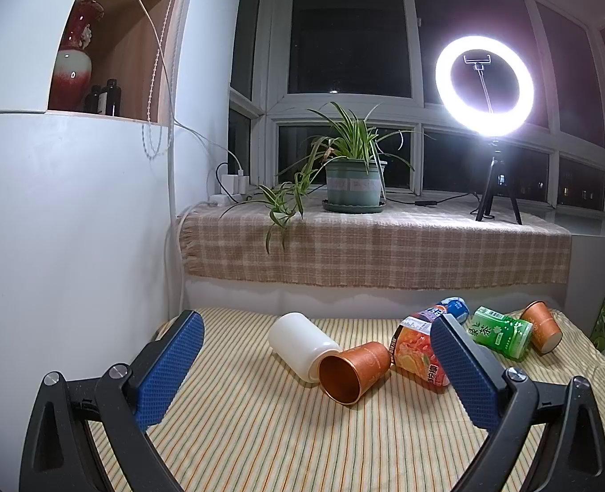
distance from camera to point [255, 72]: 41 in
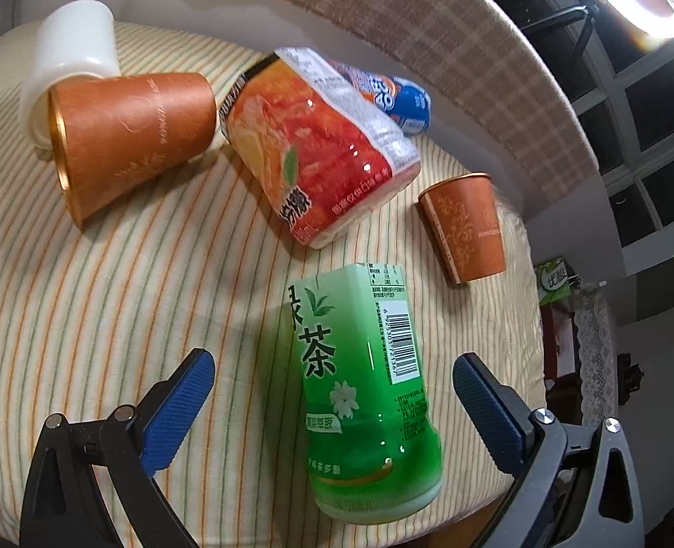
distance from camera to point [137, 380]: 4 in
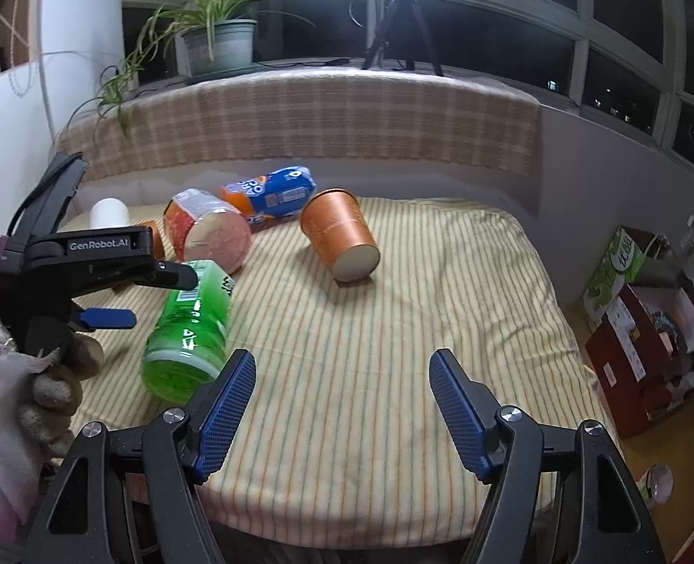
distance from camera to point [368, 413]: 8 in
